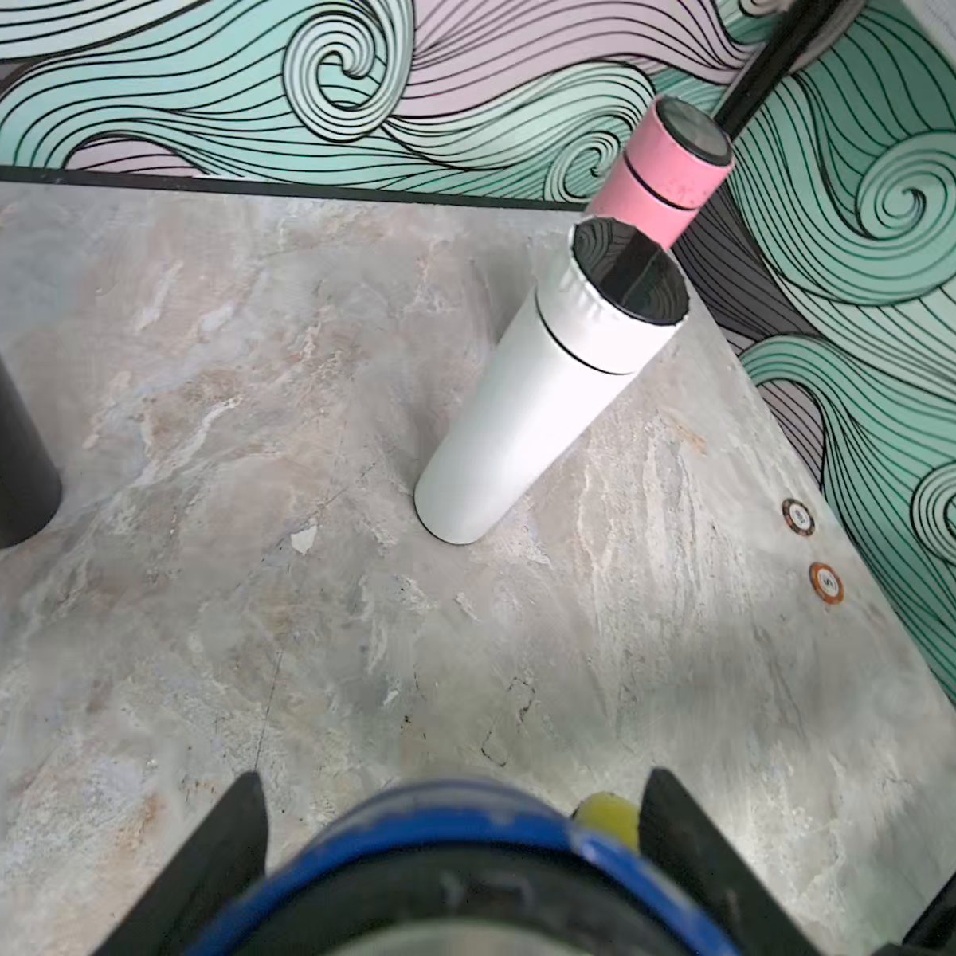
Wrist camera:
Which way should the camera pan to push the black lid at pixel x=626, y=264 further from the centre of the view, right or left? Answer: Left
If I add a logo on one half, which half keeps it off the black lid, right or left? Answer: Left
